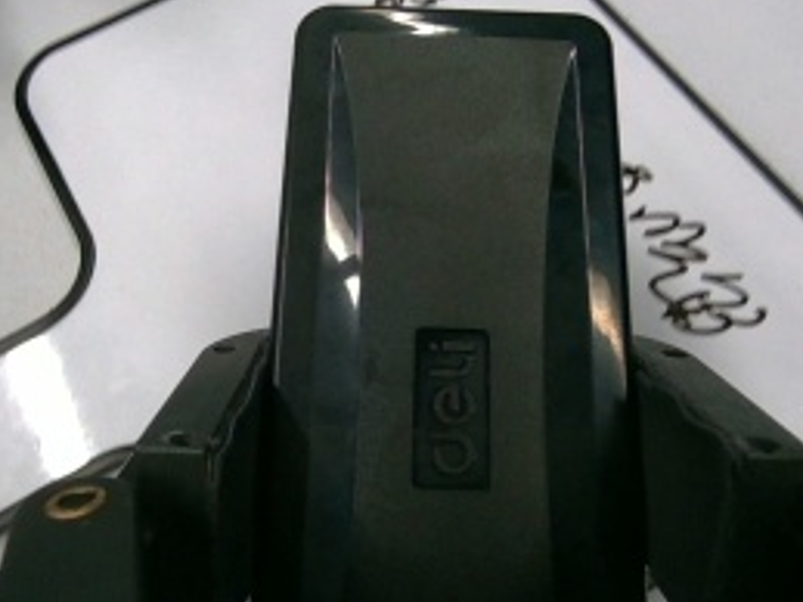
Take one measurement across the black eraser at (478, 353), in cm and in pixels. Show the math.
Actual size: about 4.1 cm
Edges: (274, 353), (624, 353)
Apparent size = 624 - 274 = 350 px
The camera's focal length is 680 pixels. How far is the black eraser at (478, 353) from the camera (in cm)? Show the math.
Distance = focal length * actual size / apparent size = 680 * 4.1 / 350 = 8.0 cm
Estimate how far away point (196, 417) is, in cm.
6.9
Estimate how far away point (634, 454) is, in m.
0.08
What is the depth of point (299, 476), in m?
0.08
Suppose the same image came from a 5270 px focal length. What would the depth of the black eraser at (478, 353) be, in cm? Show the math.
Distance = focal length * actual size / apparent size = 5270 * 4.1 / 350 = 61.7 cm
